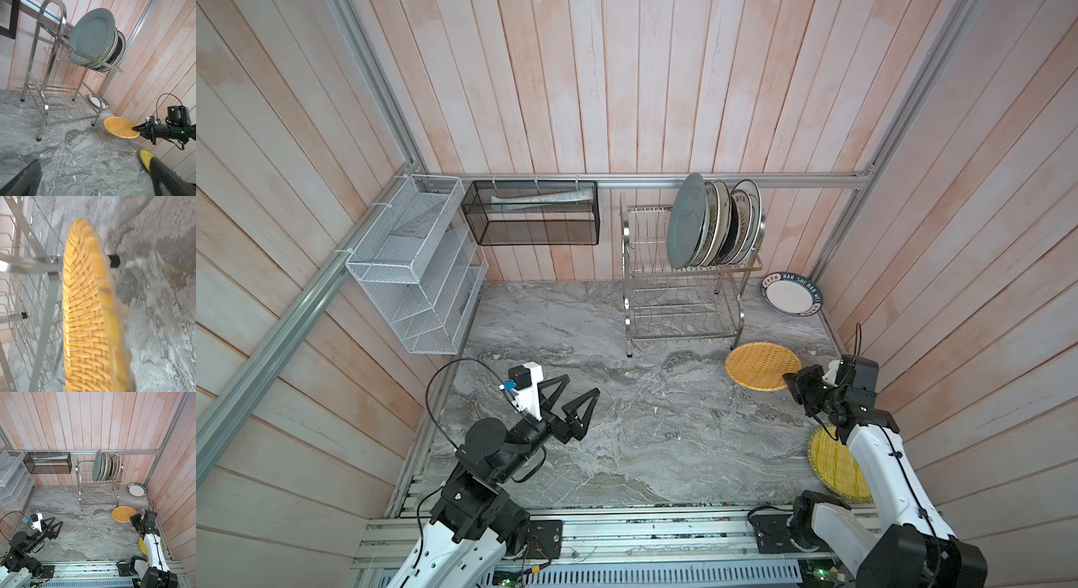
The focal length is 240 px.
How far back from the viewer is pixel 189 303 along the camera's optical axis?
0.219 metres

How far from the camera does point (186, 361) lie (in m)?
0.230

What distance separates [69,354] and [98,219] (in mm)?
181

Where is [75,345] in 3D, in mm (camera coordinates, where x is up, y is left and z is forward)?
(-36, 15, 191)

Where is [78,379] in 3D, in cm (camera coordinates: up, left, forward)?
(-6.0, 1.3, 18.9)

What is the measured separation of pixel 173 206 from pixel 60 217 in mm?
238

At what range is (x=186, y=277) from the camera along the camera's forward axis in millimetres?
218

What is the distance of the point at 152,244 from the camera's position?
0.251m

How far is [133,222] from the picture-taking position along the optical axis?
271 millimetres

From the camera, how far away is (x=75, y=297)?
18.2 centimetres

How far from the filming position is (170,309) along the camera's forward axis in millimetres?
239

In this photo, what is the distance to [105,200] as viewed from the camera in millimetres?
309

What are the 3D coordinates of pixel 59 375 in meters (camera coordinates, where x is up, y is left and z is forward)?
(-0.152, 0.071, 0.508)

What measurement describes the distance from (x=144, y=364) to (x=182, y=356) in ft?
0.205

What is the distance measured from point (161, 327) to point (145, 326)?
0.025 meters

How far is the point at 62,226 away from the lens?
414 mm
